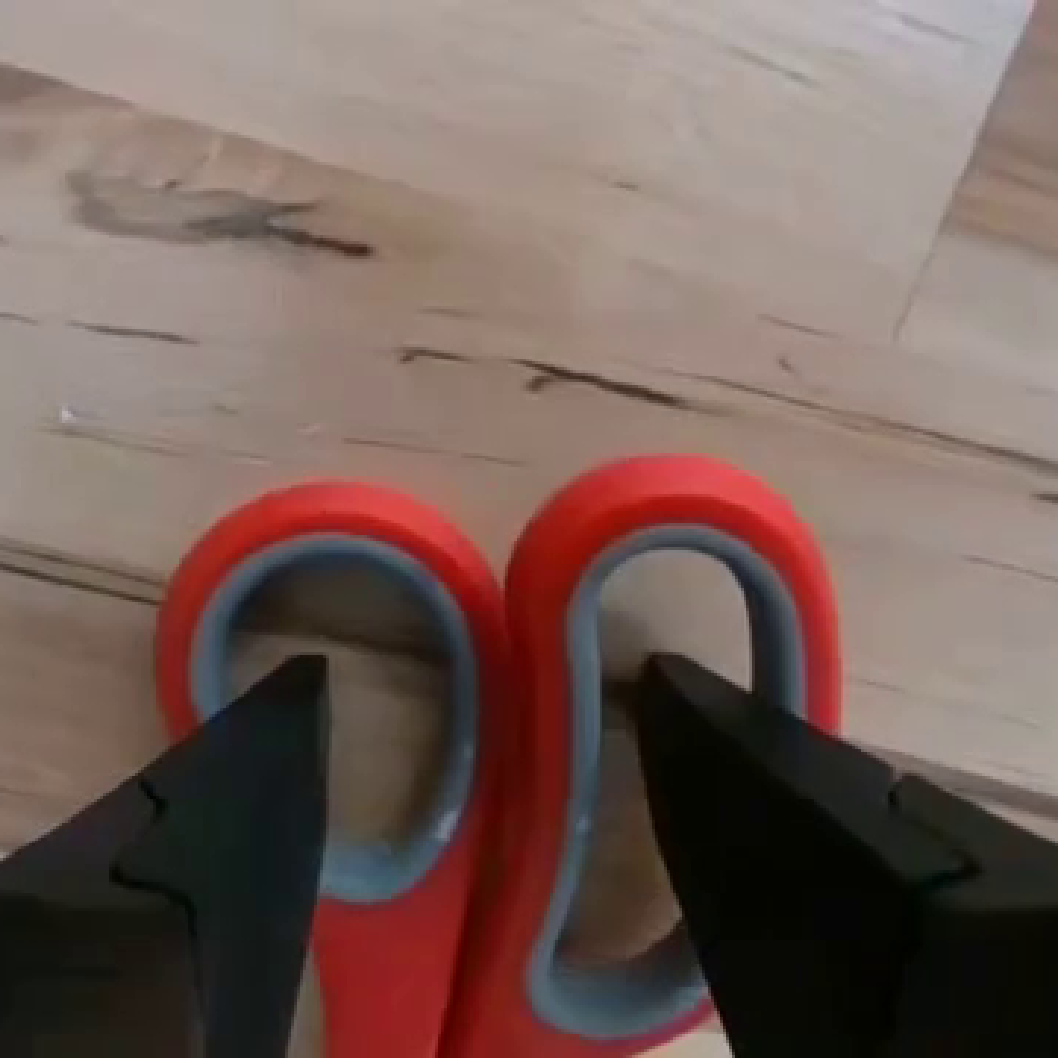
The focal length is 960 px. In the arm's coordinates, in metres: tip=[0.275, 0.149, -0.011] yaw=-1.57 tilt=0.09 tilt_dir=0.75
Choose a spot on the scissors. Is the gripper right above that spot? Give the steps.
Scissors: pixel (439, 921)
Where the gripper would land: (502, 692)
Gap right in the image ≈ -0.006 m
Gap up in the image ≈ -0.021 m
Image right, in the arm's axes = (cos(yaw), sin(yaw)) = (cos(-1.57), sin(-1.57)) = (0.001, -1.000)
Image up, in the arm's axes = (-sin(yaw), cos(yaw)) = (1.000, 0.001)
Move = gap right · image right + gap up · image up = -0.006 · (0.001, -1.000) + (-0.021) · (1.000, 0.001) = (-0.021, 0.006) m
Target = tip + move = (0.275, 0.149) + (-0.021, 0.006) = (0.254, 0.155) m
Length of the move = √((-0.021)² + 0.006²) = 0.022 m
Lined up (within 0.02 m)? 0.022 ≥ 0.02, so no
